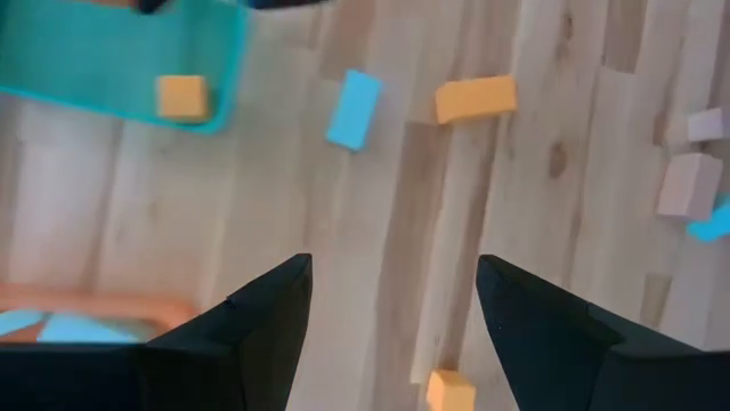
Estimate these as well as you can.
To help someone find the teal block at 348,127, should I tell them to look right of the small orange cube at 180,89 in the image?
Yes
After mirroring the image top-to-bottom, is the small orange cube at 180,89 on the left or right side?
Left
Should someone push the yellowish-orange block at 480,97 leftward, as the camera sees it, to bring it within the gripper's reach?
Yes
Turn the picture upside down. Is the yellowish-orange block at 480,97 now to the right or left of the teal block at 348,127?
Left
